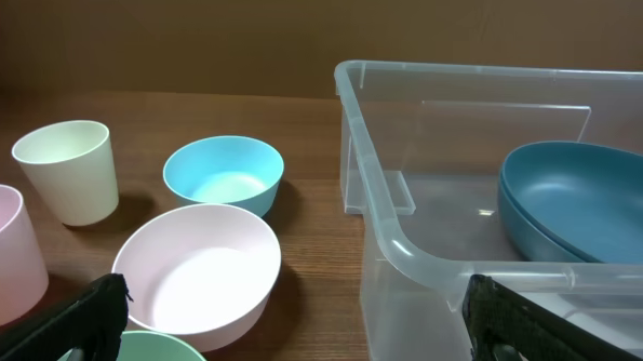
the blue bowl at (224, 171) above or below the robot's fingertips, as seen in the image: above
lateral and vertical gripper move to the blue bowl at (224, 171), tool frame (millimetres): 89 left and 117 down
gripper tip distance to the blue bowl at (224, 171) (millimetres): 339
